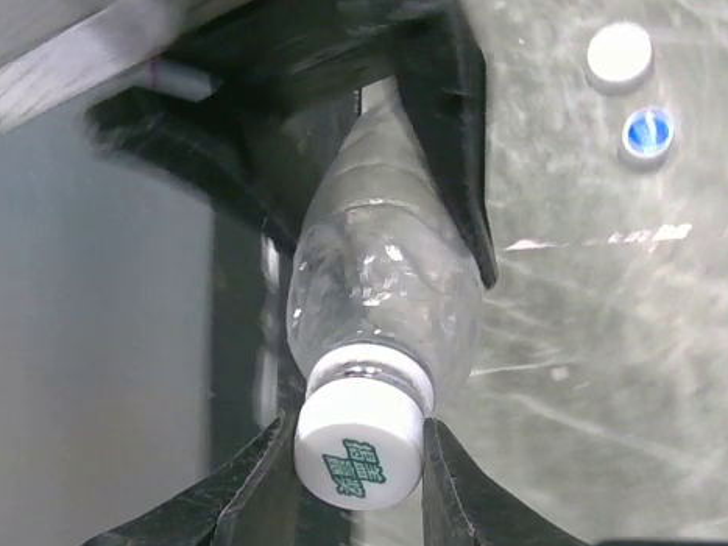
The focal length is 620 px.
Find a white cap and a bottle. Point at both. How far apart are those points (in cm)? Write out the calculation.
White cap: at (621, 49), depth ≈ 39.4 cm
Bottle: at (385, 284), depth ≈ 15.7 cm
Gap in the image plane ≈ 23.8 cm
Depth gap = 39.4 - 15.7 = 23.7 cm
Total distance = sqrt(gap in the image plane^2 + depth gap^2) = sqrt(23.8^2 + 23.7^2) = 33.6 cm
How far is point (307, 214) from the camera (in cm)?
19.1
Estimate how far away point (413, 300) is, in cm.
15.7
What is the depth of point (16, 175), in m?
0.544
